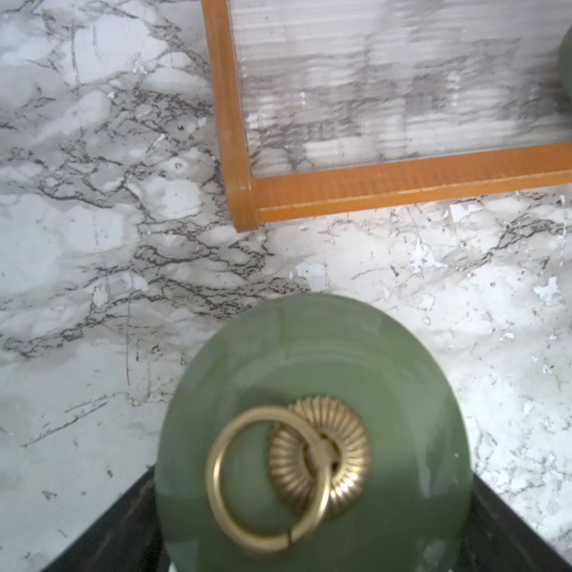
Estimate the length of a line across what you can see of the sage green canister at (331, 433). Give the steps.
Real span ≈ 6.7 cm
Edge pixels: (161, 433), (465, 433)
Span in the image = 465 - 161 = 304 px
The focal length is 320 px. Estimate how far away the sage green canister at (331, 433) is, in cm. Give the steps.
Distance = focal length × real span / span in the image = 320 × 6.7 / 304 = 7.1 cm
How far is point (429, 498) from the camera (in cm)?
6.9
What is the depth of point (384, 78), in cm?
18.8
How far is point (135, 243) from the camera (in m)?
0.16
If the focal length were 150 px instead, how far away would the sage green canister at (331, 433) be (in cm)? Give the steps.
Distance = focal length × real span / span in the image = 150 × 6.7 / 304 = 3.3 cm
